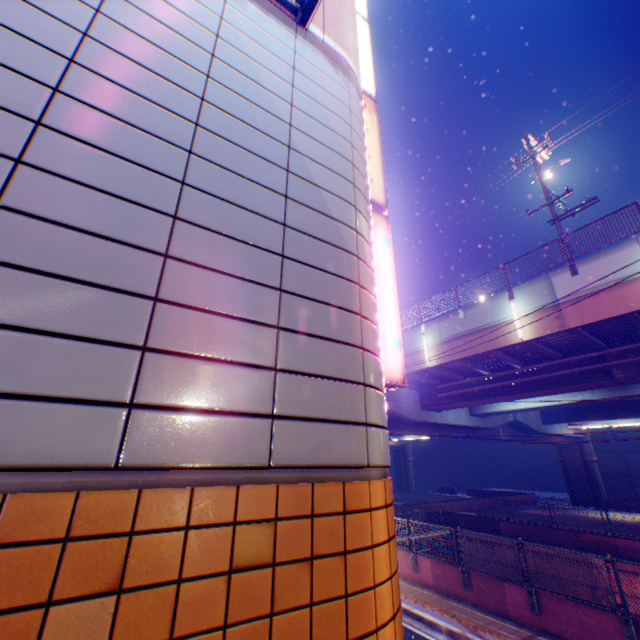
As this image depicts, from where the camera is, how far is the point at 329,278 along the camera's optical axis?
8.14 feet

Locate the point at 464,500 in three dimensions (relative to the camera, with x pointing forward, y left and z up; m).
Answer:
(31.64, -14.29, -17.85)

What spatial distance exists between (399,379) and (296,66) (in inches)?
165

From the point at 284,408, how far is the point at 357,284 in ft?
4.04

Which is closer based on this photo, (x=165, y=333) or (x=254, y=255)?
(x=165, y=333)

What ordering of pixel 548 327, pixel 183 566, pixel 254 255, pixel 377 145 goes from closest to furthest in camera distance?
pixel 183 566, pixel 254 255, pixel 377 145, pixel 548 327

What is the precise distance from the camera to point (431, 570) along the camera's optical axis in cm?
1264

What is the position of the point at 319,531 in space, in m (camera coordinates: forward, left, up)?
(1.78, 0.00, -1.18)

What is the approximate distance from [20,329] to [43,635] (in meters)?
1.14

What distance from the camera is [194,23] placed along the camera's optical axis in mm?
2611

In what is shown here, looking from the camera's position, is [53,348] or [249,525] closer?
[53,348]

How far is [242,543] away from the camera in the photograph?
155 centimetres

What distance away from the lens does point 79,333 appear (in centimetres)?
148

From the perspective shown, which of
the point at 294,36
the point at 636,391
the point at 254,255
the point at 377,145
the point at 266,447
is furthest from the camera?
the point at 636,391

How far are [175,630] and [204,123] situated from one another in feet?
9.47

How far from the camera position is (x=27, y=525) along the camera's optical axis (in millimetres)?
1188

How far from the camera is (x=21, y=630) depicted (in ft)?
3.61

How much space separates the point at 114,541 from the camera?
1.30 meters

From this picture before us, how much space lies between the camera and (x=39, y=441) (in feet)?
4.21

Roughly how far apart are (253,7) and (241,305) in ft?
10.6

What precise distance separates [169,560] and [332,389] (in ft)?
3.96

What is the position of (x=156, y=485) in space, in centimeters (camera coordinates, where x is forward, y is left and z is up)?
(146, 75, -76)

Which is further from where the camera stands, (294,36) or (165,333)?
(294,36)
